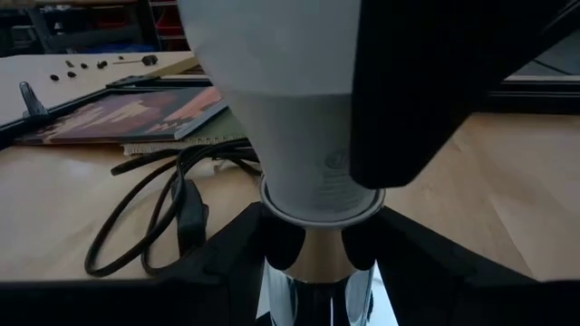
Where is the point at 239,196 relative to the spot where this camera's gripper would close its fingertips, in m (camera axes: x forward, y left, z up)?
(0.111, 0.050, -0.005)

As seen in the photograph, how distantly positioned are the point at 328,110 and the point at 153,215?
18.3 cm

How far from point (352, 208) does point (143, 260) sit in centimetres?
14.1

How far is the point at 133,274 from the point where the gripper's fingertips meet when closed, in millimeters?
118

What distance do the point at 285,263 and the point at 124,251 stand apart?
0.438ft

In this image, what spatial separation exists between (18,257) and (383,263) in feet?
0.687

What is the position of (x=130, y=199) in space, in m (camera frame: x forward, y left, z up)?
(0.214, 0.119, -0.026)

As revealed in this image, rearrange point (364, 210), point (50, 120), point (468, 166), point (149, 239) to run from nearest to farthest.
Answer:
point (364, 210)
point (149, 239)
point (468, 166)
point (50, 120)

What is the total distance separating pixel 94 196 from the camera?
0.738 feet

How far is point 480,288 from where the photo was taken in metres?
0.053

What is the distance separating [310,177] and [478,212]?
0.176 m

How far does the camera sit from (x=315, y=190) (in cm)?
7.2

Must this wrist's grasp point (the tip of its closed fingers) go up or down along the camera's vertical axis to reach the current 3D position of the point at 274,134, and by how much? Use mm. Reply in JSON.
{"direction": "up", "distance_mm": 25}

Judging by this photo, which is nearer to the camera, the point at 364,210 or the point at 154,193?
the point at 364,210

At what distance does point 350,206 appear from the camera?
7.7 centimetres

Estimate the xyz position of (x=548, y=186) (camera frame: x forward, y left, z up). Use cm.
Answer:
(21.4, -19.0, -1.7)

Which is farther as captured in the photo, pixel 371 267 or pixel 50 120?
pixel 50 120

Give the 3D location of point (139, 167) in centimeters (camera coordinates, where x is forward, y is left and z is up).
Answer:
(25.9, 13.6, -0.3)

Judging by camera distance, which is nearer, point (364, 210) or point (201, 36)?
point (201, 36)

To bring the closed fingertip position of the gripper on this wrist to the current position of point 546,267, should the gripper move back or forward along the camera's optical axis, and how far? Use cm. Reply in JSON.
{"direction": "forward", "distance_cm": 4.6}

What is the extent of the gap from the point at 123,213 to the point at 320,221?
181 mm

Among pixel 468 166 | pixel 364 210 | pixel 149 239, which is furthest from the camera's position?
pixel 468 166

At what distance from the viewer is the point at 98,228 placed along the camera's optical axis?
0.193m

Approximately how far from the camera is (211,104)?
347 mm

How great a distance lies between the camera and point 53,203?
21.8 cm

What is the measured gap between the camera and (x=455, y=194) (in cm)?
21.2

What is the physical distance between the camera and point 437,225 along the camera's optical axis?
18.4 cm
